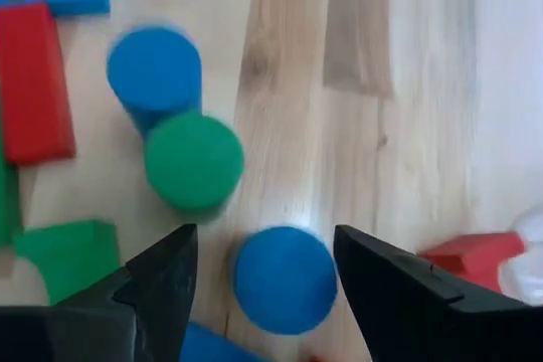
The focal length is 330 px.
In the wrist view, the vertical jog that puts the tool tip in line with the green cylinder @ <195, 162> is 0.027 meters up.
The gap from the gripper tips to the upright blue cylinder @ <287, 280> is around 0.020 meters.
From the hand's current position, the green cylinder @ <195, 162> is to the left.
